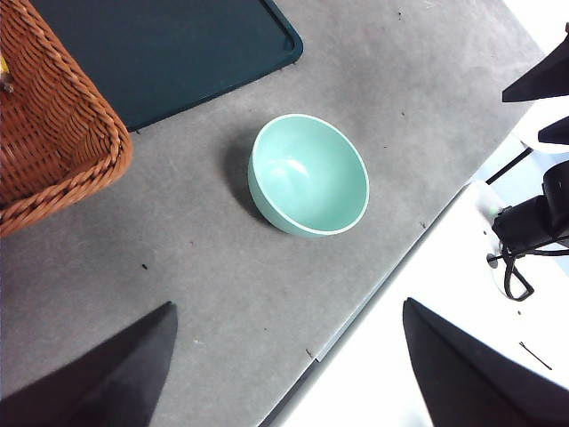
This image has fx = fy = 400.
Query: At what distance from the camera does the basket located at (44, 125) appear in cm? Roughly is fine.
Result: 31 cm.
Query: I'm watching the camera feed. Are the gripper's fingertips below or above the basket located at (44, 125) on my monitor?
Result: Below.
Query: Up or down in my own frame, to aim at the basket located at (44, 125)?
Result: Up.
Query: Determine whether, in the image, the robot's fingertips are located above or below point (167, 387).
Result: Above.
